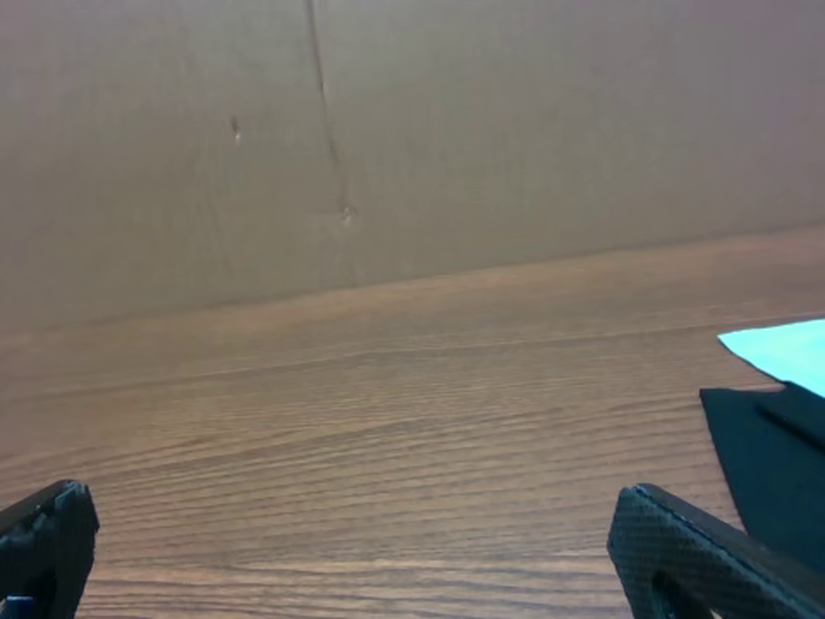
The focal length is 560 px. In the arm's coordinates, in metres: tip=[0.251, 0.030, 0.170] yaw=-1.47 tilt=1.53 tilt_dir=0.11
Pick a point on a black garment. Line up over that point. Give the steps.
Black garment: pixel (813, 461)
Going straight down, the gripper lands: below the picture
Offset right in the picture ≈ 0.217 m
Offset up in the picture ≈ 0.164 m
Picture right, in the arm's axes = (cos(yaw), sin(yaw)) = (cos(-1.47), sin(-1.47)) = (0.101, -0.995)
Picture up, in the arm's axes = (-sin(yaw), cos(yaw)) = (0.995, 0.101)
Move = offset right · picture right + offset up · picture up = 0.217 · (0.101, -0.995) + 0.164 · (0.995, 0.101) = (0.185, -0.199) m
Goal = tip + move = (0.251, 0.030) + (0.185, -0.199) = (0.436, -0.169) m
Distance to move = √(0.185² + (-0.199)²) = 0.272 m
Lined up before moving (within 0.02 m)? 0.272 ≥ 0.02, so no
